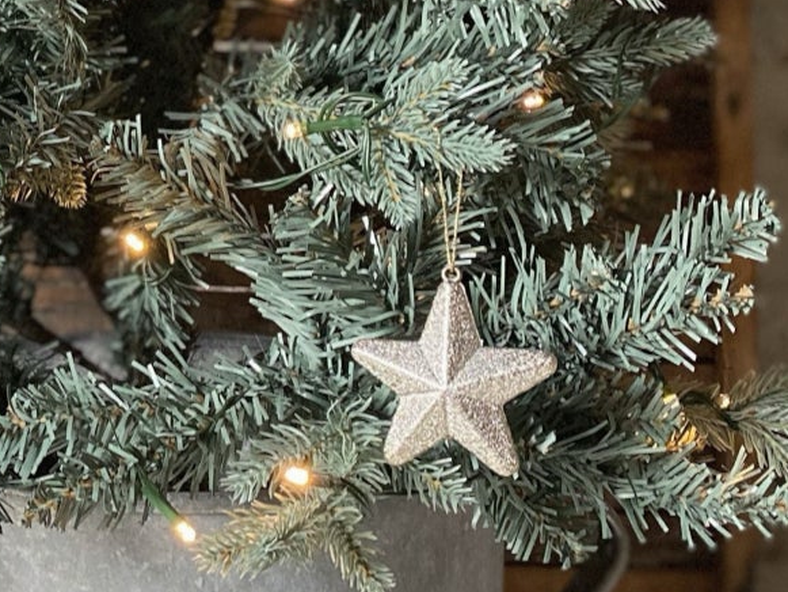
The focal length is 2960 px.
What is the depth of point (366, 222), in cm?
119.9
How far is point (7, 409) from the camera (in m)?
1.201
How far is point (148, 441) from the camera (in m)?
1.177
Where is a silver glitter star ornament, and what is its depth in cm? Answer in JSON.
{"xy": [453, 384], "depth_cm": 112.0}
